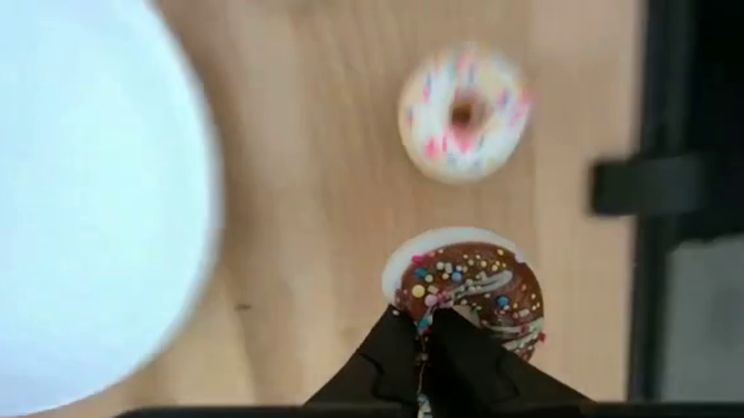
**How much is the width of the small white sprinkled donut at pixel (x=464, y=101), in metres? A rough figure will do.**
about 0.05 metres

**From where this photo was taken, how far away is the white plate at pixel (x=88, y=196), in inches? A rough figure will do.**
about 6 inches

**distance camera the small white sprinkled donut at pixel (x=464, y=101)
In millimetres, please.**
about 165 millimetres

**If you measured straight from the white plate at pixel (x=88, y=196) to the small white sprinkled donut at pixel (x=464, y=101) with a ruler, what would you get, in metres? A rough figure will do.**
about 0.15 metres

